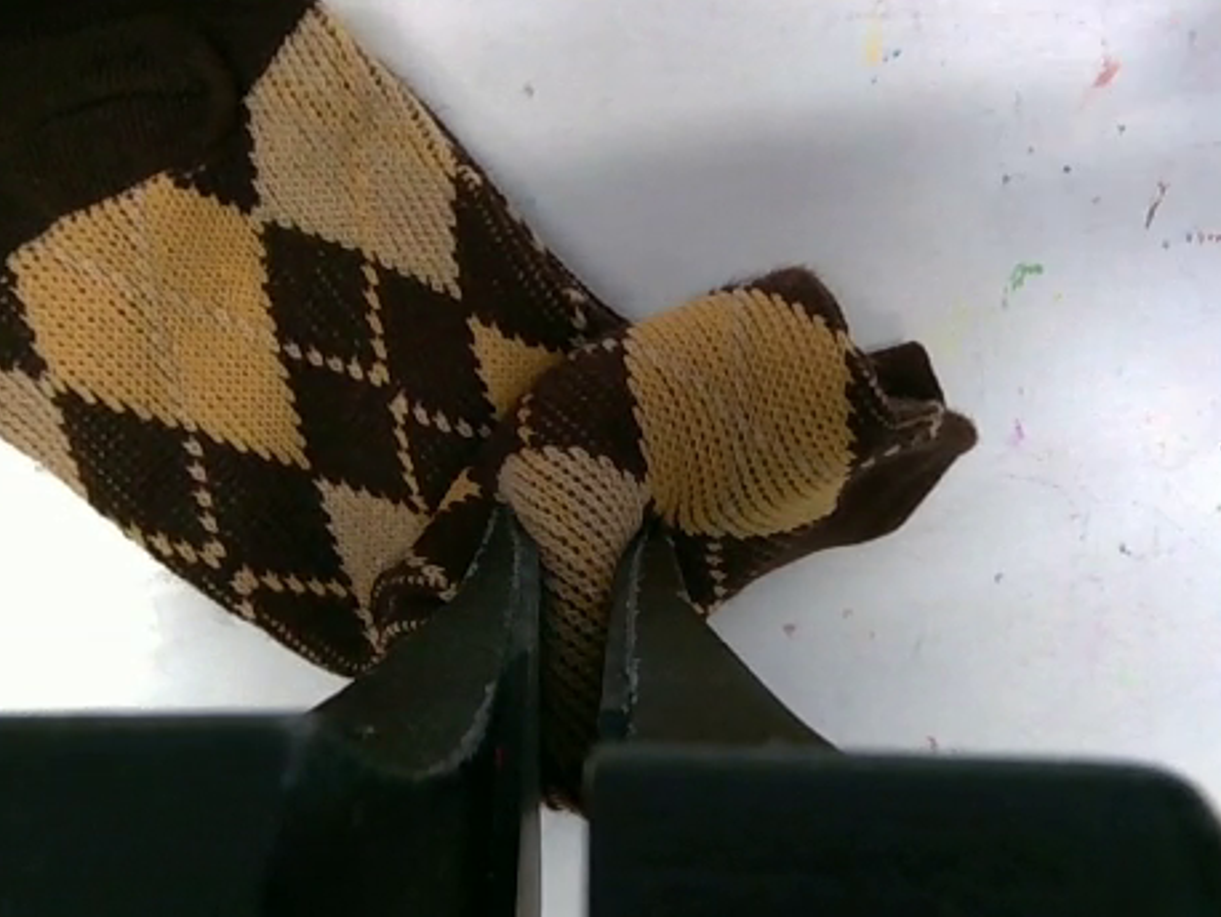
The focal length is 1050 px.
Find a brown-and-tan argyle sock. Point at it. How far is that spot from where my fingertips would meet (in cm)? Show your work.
Where the fingertips would meet: at (596, 539), depth ~ 14.9 cm
Brown-and-tan argyle sock: at (118, 201), depth ~ 14.1 cm
Ahead = object depth - fingertip depth = 14.1 - 14.9 = -0.8 cm
Right of the fingertips ~ -6.5 cm
Down from the fingertips ~ -4.7 cm
Total distance = sqrt(ahead**2 + right**2 + down**2) = sqrt((-0.8)**2 + (-6.5)**2 + (-4.7)**2) = 8.1 cm
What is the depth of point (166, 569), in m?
0.164
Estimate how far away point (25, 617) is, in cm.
16.0
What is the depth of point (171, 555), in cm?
15.2
